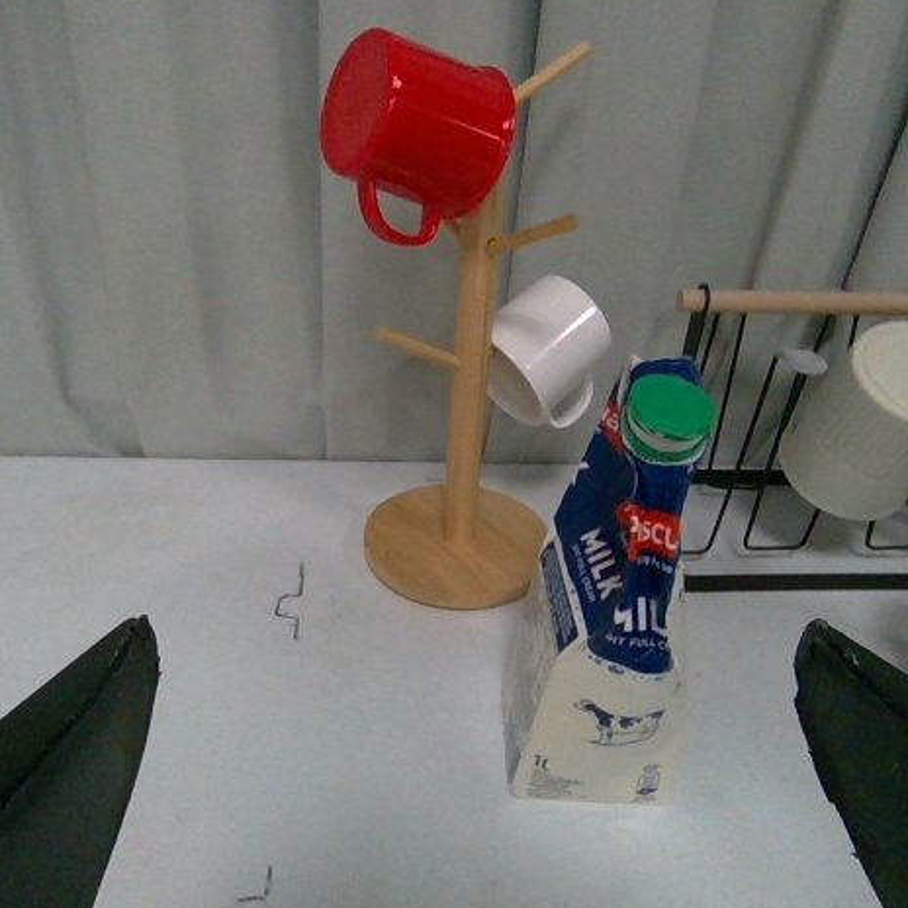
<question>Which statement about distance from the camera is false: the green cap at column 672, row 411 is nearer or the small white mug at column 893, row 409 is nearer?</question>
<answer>the small white mug is nearer</answer>
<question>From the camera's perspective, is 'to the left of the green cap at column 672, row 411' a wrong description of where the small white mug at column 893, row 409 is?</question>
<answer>yes</answer>
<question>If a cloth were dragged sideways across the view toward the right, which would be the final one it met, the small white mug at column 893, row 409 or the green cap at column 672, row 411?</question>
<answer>the small white mug</answer>
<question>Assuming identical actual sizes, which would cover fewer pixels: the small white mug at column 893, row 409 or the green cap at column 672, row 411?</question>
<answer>the small white mug</answer>
